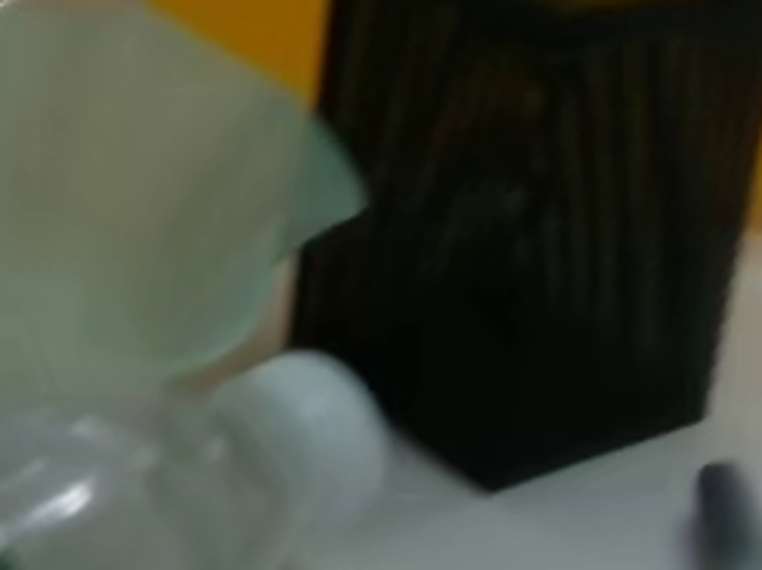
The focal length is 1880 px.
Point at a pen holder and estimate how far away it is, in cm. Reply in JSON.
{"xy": [549, 72], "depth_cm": 35.9}
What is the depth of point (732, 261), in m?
0.42
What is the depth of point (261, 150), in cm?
42.9
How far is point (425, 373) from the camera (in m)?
0.40
